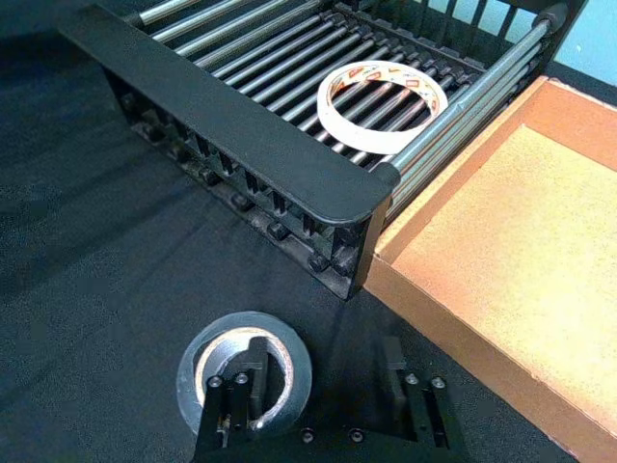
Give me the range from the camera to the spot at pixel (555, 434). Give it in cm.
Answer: 16.8 centimeters
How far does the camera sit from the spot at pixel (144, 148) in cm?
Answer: 27.8 centimeters
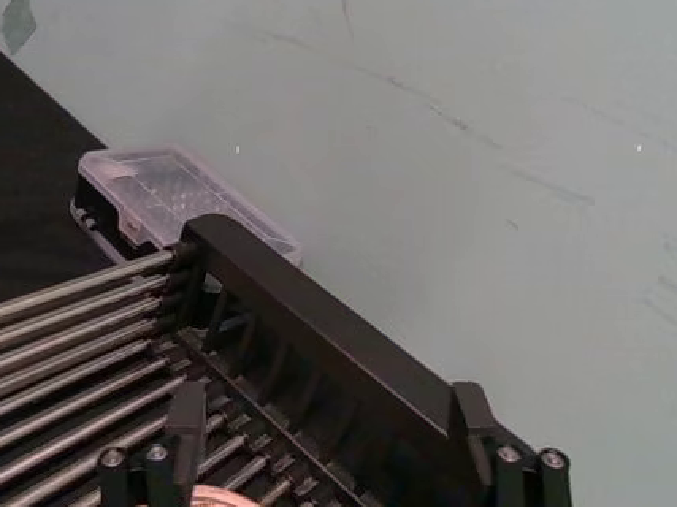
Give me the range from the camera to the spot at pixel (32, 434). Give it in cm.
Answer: 28.5 centimeters
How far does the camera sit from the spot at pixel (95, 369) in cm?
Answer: 32.7 centimeters
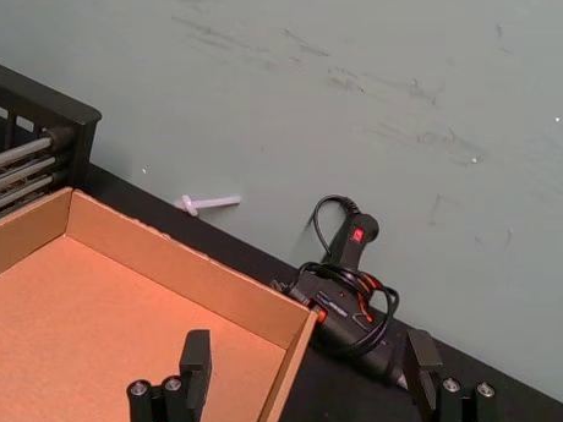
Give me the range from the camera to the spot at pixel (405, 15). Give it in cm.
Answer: 34.4 centimeters
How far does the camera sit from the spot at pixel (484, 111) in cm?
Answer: 35.1 centimeters
